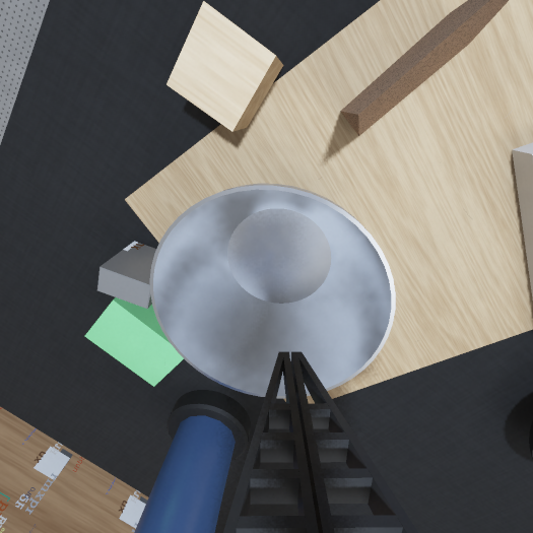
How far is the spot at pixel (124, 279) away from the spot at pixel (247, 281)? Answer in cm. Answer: 9.8 cm
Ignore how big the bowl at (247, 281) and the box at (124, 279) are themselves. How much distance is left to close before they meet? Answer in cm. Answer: 1.6 cm
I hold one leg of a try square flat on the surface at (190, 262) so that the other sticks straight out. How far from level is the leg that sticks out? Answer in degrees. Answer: 24°
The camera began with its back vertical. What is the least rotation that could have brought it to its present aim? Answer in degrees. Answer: 63°
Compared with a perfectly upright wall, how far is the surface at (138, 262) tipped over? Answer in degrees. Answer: 0°
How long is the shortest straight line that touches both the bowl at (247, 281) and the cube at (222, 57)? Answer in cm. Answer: 3.3 cm
